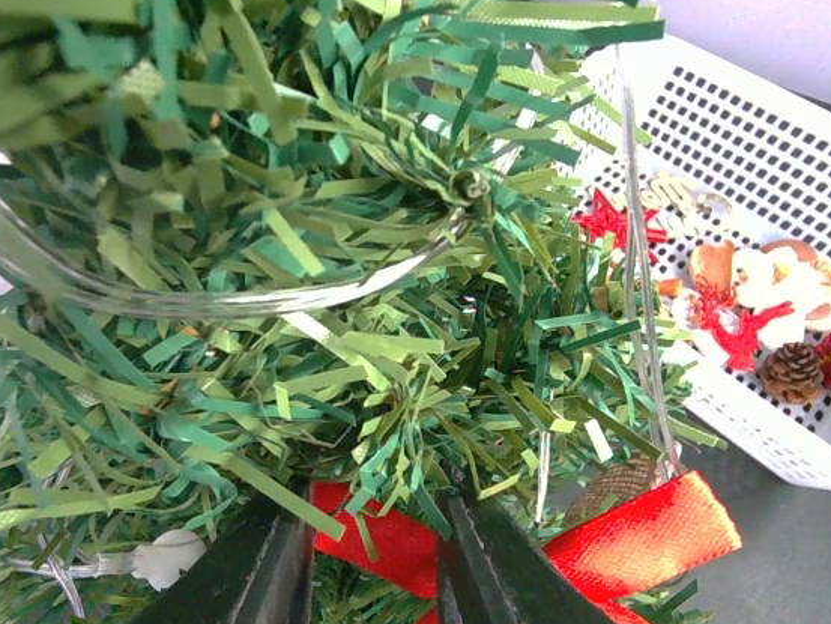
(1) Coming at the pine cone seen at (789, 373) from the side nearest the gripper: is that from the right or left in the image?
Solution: Left
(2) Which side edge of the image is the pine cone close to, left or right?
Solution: Right
